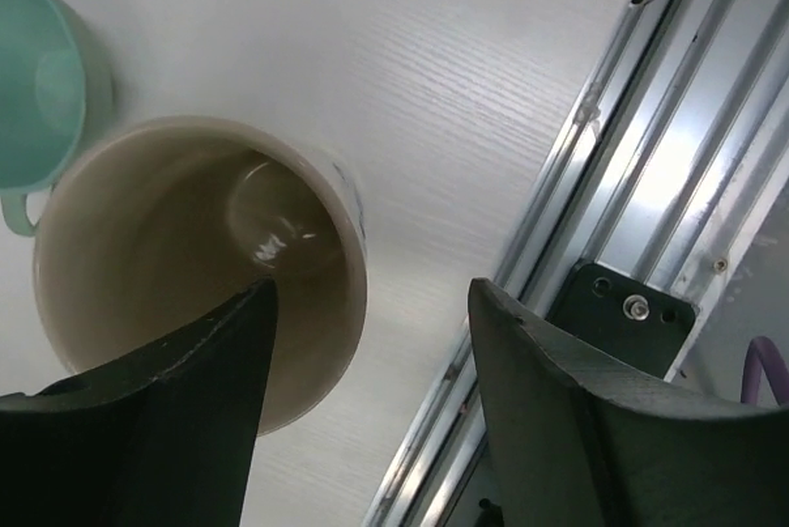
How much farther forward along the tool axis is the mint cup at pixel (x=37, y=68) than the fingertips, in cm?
Approx. 14.5 cm.
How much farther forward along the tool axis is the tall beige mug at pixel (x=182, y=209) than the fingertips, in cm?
Approx. 6.1 cm.
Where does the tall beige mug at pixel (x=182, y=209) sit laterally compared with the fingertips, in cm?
Estimate: 8.1 cm left.
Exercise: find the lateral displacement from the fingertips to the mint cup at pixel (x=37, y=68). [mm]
About 173 mm left, I think.
